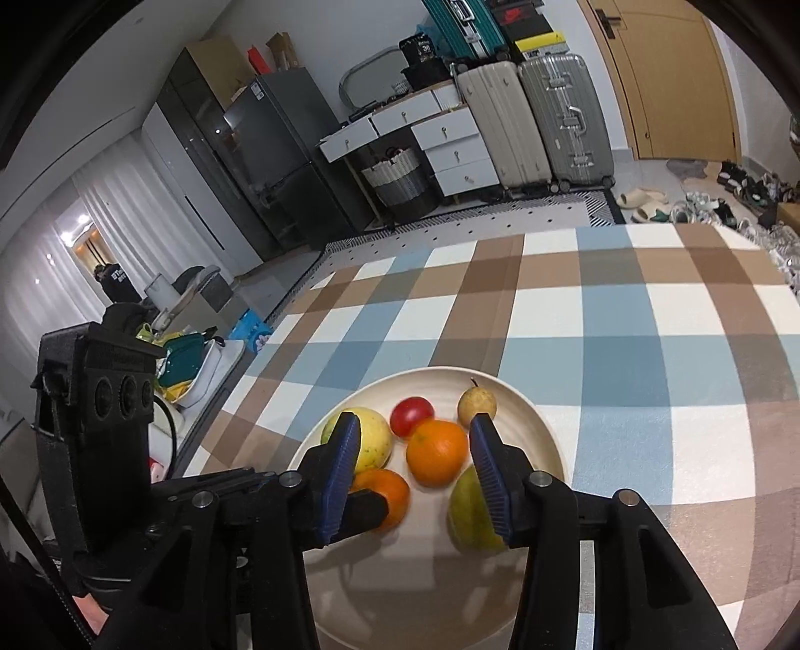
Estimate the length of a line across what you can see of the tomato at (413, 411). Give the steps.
Physical size ≈ 3.2 cm
Opposite edges: (391, 429), (427, 401)
Apparent size = √((427 - 391)² + (429 - 401)²) = 46 px
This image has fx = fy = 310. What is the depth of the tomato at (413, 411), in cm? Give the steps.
Distance from the camera = focal length × physical size / apparent size = 310 × 3.2 / 46 = 21.6 cm
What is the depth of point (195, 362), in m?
0.68
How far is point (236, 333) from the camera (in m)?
1.18
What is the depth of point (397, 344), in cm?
31.1
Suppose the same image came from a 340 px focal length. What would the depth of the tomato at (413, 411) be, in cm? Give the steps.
Distance from the camera = focal length × physical size / apparent size = 340 × 3.2 / 46 = 23.7 cm
